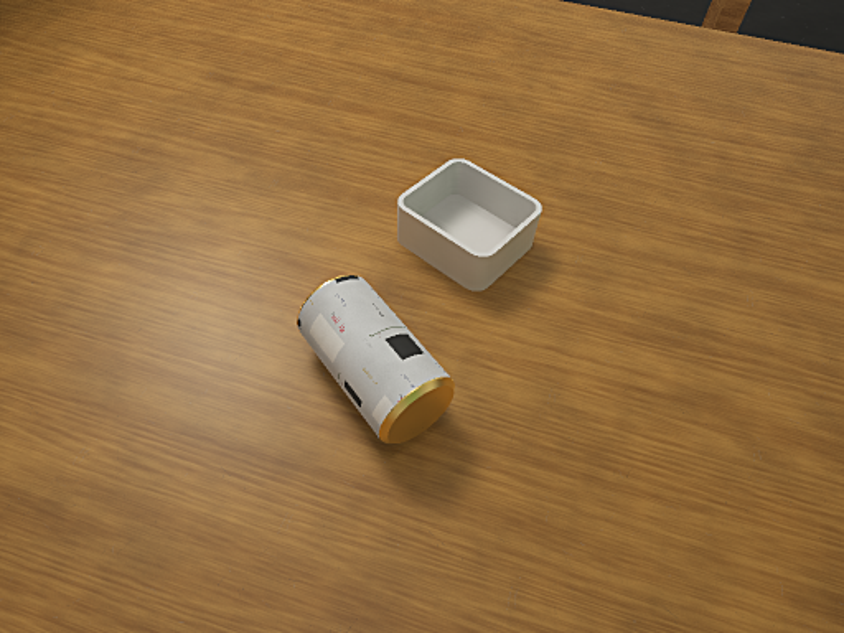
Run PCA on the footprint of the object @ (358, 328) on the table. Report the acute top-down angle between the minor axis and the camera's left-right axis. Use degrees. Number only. 40
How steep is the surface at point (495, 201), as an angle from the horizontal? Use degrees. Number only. 90
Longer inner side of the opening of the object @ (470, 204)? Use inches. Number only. 4
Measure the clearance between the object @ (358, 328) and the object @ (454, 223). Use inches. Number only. 3
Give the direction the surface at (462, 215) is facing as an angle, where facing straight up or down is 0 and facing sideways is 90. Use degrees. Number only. 0
